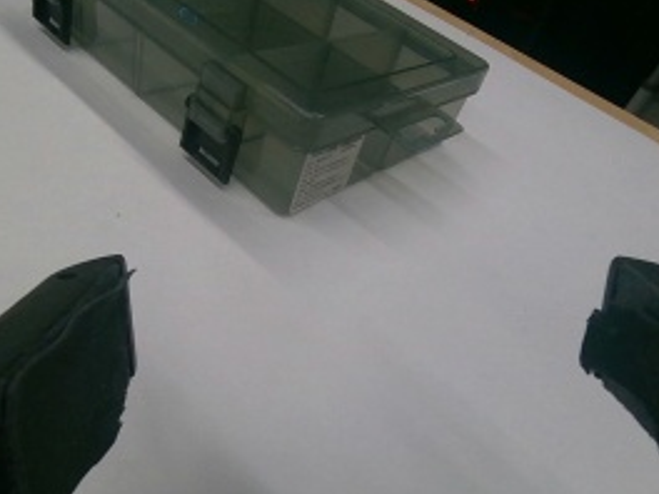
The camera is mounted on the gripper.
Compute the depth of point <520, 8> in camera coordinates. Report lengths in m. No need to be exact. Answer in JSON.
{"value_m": 1.89}

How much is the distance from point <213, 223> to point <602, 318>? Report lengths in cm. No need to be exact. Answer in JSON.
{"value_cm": 14}

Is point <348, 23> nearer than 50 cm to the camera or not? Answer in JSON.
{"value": true}

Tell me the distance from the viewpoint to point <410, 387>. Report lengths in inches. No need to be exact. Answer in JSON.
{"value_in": 7}

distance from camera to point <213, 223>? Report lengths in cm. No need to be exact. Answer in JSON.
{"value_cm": 20}

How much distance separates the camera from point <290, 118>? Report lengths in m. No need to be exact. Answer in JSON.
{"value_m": 0.18}

